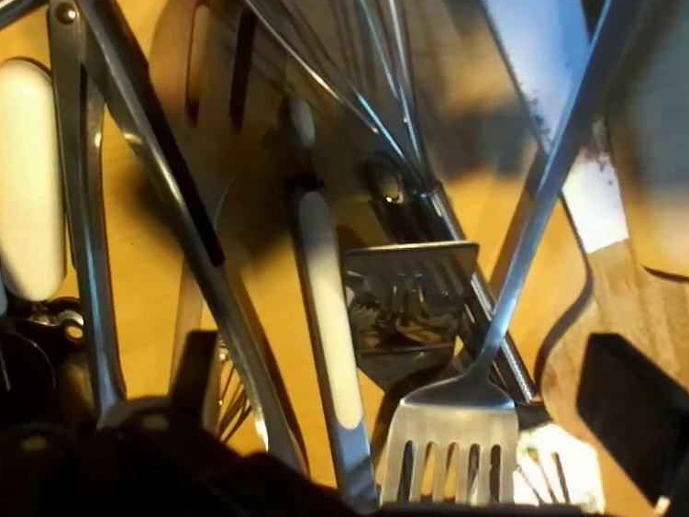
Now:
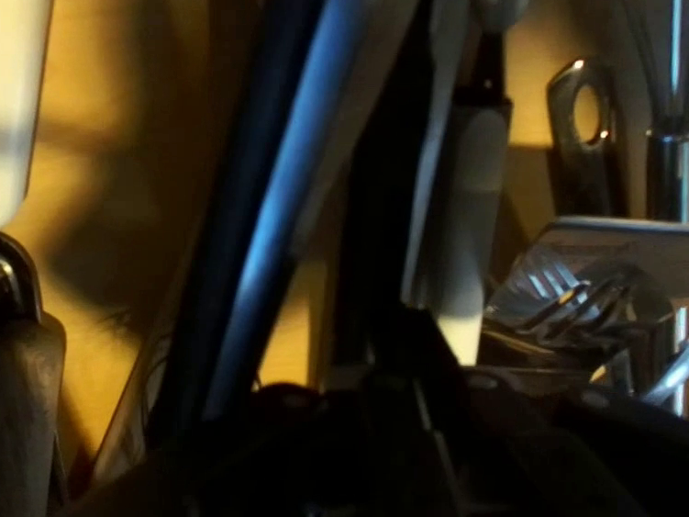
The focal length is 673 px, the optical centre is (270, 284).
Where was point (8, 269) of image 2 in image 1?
[59, 322]
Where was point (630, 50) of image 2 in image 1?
[400, 143]
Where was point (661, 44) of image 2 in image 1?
[409, 140]
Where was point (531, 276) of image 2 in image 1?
[365, 286]
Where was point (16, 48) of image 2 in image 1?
[46, 195]
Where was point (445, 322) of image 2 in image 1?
[322, 321]
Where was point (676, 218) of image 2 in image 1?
[449, 238]
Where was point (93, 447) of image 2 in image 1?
hidden
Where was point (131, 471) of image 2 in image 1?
on the gripper
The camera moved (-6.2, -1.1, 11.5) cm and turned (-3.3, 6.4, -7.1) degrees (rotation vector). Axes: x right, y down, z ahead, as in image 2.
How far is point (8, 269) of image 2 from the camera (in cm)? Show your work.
In image 1: (59, 322)
Lens distortion: small
Corrected for the turn = (59, 322) rotated by (3.3, -6.4, 7.1) degrees = (-27, 252)
Shift in x = -27 - 8 = -35 px
Pixels from centre = -27 - 270 = -297 px
Depth = (focal length · move right - pixels from centre · move ahead) / shift = (673 · (-6.2) - (-297) · 11.5) / (-35) = (-4172.6 - (-3415.5)) / (-35) = -757.1 / (-35) = 21.6 cm
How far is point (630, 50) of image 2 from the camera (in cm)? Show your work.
In image 1: (400, 143)
Lens distortion: small
Corrected for the turn = (400, 143) rotated by (3.3, -6.4, 7.1) degrees = (343, 117)
Shift in x = 343 - 630 = -287 px
Pixels from centre = 343 - 270 = 73 px
Depth = (focal length · move right - pixels from centre · move ahead) / shift = (673 · (-6.2) - 73 · 11.5) / (-287) = (-4172.6 - 839.5) / (-287) = -5012.1 / (-287) = 17.5 cm
